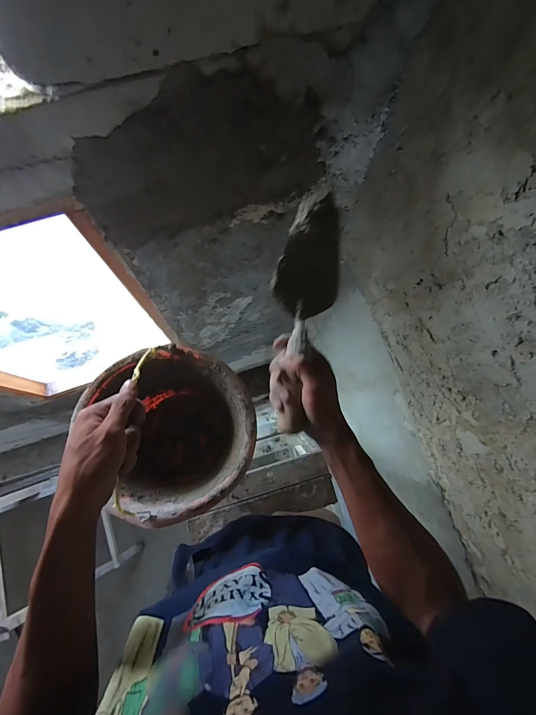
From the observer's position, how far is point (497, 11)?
42.9cm

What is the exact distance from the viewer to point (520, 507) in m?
0.664

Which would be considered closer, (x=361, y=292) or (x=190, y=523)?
(x=190, y=523)

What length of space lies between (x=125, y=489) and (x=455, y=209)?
2.480 ft

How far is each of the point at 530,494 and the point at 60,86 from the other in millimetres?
1024

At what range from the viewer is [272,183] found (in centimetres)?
78.3

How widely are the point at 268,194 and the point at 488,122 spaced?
45.3 cm

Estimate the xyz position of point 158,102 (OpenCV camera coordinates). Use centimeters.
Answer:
(-18.1, -41.8, 54.2)

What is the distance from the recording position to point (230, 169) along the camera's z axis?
0.705 meters

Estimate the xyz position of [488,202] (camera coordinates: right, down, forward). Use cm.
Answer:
(35.0, -24.8, 54.1)

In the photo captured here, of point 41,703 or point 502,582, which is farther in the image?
point 502,582

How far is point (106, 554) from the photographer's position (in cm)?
192.6

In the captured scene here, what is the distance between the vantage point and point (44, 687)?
0.285 m

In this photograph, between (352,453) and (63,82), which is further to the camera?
(63,82)

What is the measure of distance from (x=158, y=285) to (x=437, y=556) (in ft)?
3.068

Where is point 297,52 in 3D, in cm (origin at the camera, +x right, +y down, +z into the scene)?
(4.7, -49.5, 54.0)

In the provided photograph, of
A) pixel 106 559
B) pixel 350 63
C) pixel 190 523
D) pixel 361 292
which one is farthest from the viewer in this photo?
pixel 106 559

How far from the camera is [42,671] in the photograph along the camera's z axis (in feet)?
0.928

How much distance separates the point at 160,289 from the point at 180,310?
203mm

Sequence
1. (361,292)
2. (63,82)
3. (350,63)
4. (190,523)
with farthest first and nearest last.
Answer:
(361,292)
(190,523)
(350,63)
(63,82)

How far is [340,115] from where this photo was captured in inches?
26.98

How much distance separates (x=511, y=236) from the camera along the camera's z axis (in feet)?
1.711

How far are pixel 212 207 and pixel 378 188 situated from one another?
0.411m
